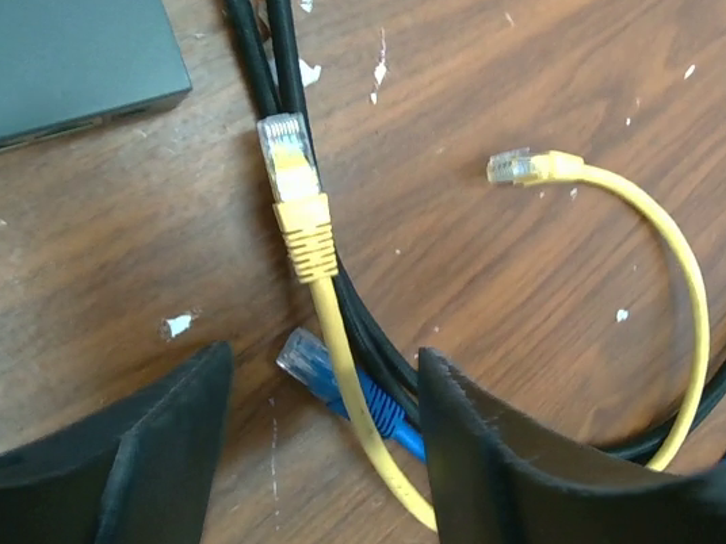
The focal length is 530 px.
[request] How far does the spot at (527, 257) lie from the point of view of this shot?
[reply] About 20.0 cm.
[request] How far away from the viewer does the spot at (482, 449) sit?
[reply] About 7.8 cm.
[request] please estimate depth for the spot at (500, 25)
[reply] About 18.1 cm.
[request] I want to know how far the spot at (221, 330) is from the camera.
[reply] About 15.2 cm.
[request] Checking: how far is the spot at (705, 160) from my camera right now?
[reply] About 24.1 cm.
